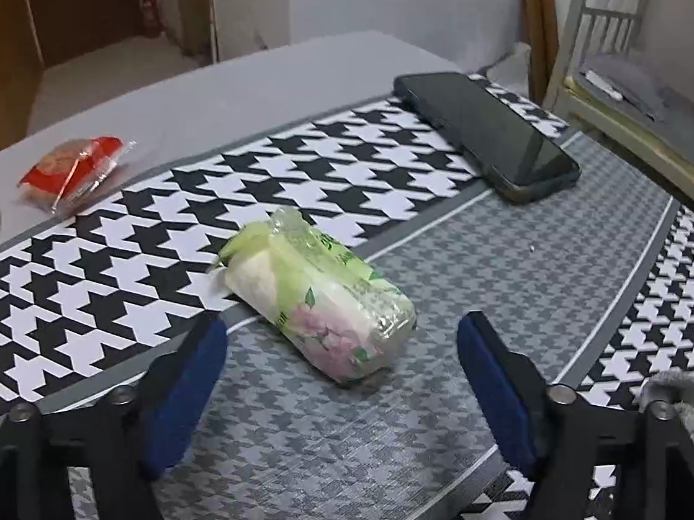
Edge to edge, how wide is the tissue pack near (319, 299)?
Roughly 4.1 cm.
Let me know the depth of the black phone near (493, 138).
Roughly 24.7 cm.
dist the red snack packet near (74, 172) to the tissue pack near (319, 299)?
Close to 17.8 cm.
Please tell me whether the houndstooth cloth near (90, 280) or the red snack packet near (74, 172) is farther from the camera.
My answer is the red snack packet.
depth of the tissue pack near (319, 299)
The camera is 12.8 cm from the tissue pack near (319, 299).
